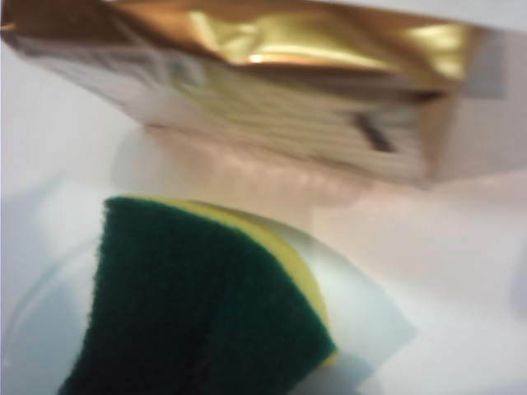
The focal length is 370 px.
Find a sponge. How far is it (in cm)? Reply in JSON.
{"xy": [202, 310], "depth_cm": 7.6}
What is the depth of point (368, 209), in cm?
9.6
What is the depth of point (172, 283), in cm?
8.0
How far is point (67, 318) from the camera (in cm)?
13.4
